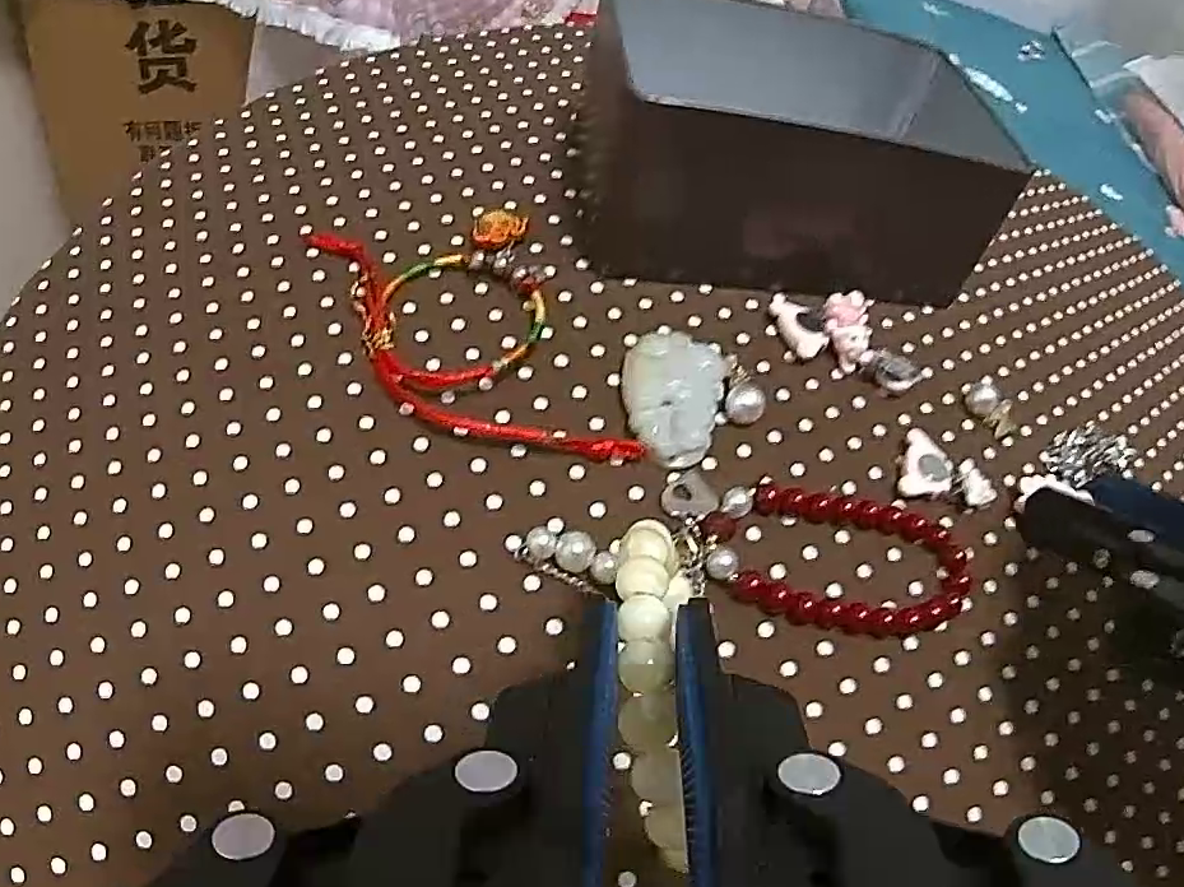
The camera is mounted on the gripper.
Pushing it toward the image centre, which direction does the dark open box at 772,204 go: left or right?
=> left
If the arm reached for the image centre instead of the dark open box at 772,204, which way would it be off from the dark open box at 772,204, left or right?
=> left
